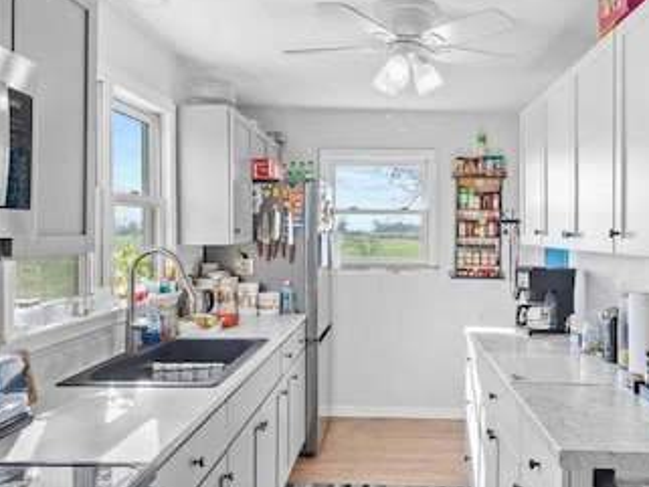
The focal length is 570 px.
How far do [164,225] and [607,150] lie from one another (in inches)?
94.5

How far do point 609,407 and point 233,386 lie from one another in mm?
1298

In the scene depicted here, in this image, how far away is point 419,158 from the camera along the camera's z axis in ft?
15.1

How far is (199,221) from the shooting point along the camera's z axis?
11.4 feet

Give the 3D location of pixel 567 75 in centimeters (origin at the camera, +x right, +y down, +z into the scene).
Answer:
(108, -75, 241)

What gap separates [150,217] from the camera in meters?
3.34

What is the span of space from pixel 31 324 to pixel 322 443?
245 centimetres

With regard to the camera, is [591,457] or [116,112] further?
[116,112]

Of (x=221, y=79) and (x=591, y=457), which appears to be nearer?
(x=591, y=457)

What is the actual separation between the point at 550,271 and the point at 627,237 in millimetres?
1394

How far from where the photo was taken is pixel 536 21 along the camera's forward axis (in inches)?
99.9

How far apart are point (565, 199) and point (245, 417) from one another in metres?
1.65

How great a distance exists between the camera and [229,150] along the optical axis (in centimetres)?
348

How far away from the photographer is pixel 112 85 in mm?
2688

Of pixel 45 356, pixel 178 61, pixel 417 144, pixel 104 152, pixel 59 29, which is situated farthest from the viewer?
pixel 417 144

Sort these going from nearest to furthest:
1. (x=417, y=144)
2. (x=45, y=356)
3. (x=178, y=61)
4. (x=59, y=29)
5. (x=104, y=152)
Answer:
(x=59, y=29), (x=45, y=356), (x=104, y=152), (x=178, y=61), (x=417, y=144)

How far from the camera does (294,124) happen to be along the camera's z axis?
4698 mm

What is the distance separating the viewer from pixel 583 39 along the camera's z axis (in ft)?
9.07

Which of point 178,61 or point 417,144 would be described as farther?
point 417,144

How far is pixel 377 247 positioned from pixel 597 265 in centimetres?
198

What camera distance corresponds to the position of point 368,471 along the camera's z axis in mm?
3585

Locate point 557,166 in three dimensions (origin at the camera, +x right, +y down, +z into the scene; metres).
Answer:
(1.11, -0.37, 2.59)

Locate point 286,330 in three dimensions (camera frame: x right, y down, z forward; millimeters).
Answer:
(-199, 484, 3287)
